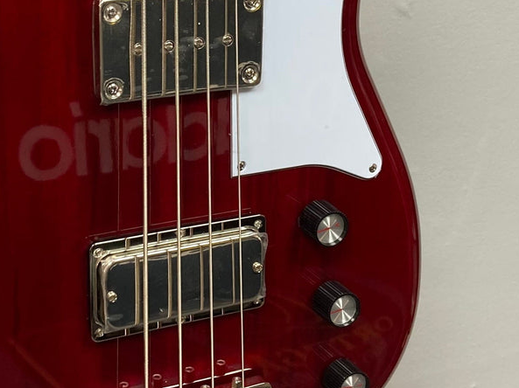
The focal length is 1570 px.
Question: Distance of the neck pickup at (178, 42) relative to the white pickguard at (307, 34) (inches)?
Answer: approx 3.2 inches

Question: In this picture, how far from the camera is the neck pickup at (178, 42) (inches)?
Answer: Estimated at 31.6 inches.

